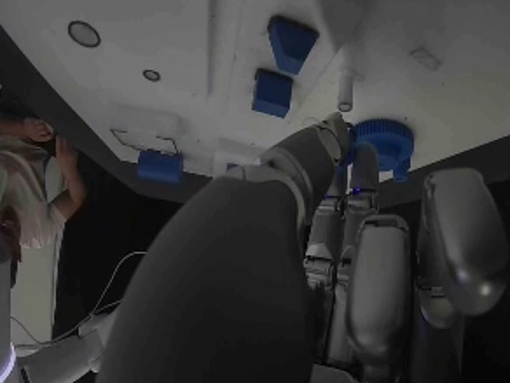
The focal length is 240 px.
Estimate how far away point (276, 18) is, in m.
0.096
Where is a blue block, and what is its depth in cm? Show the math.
Location: (292, 42)
Edge pixels: (276, 64), (296, 23)
Span in the image = √((296 - 276)² + (64 - 23)²) = 46 px
Physical span ≈ 2.0 cm
Distance from the camera = focal length × physical span / span in the image = 240 × 2.0 / 46 = 10.4 cm
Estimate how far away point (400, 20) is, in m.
0.093
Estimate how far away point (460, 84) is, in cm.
11.8
